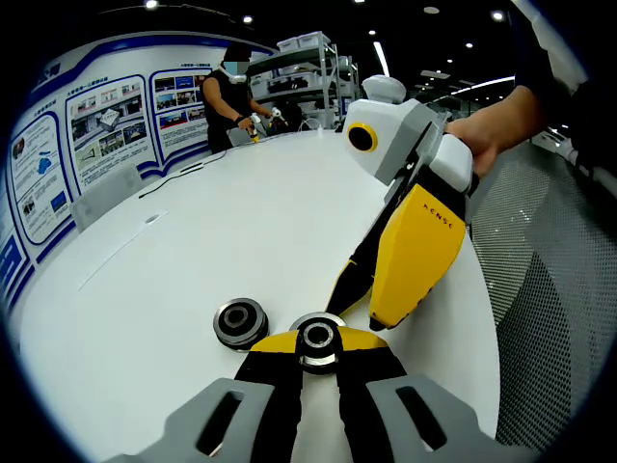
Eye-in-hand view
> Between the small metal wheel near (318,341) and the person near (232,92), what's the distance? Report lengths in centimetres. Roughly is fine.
That's roughly 159 centimetres.
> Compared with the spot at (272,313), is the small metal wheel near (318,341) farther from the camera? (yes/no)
No
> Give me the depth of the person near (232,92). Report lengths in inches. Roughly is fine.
Depth: 43 inches.
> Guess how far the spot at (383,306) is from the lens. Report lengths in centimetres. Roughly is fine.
Somewhere near 7 centimetres.
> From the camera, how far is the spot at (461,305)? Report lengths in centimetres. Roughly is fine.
Approximately 14 centimetres.
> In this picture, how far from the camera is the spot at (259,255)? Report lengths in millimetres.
It's about 226 millimetres away.
